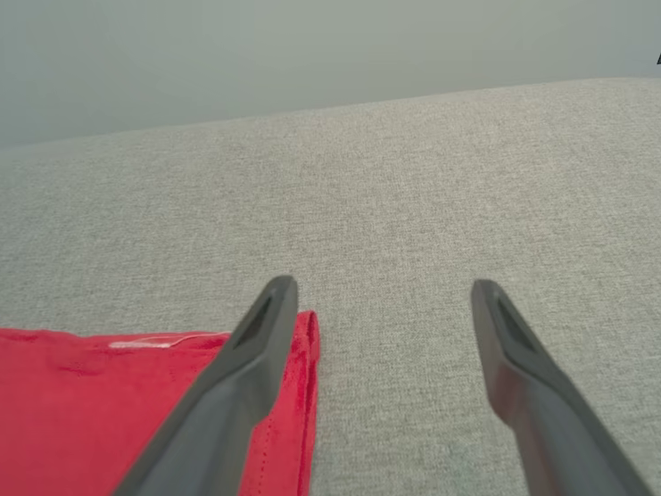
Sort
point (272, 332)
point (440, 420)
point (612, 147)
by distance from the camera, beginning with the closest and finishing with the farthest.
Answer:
point (272, 332) → point (440, 420) → point (612, 147)

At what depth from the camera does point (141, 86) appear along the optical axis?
0.56 meters

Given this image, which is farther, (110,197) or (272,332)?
(110,197)

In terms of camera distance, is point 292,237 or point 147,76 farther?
point 147,76

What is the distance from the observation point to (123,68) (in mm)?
547

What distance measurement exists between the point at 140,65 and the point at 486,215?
0.48 m

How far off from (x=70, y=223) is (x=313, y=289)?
0.537ft

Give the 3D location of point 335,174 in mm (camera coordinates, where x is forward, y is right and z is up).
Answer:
(277, 4, 47)

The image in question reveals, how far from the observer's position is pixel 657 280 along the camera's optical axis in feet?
0.62

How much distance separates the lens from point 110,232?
0.862 feet

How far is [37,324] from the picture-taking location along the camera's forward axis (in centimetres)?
21.9

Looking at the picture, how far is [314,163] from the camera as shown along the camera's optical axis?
0.29 metres

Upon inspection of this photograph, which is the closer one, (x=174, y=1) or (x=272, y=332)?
(x=272, y=332)

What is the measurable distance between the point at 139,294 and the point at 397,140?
0.19m

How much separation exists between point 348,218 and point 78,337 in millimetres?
140

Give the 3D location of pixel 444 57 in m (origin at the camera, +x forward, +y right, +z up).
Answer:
(0.515, 0.137, 0.229)

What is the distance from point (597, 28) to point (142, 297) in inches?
21.80

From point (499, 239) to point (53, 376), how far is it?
212mm

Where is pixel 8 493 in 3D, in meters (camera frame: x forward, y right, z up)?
(0.162, -0.116, -0.089)

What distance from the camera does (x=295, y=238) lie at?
23.7 centimetres

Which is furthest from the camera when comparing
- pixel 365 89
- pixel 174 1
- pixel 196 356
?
pixel 365 89

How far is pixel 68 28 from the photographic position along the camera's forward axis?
515 mm

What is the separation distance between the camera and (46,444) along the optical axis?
0.17m
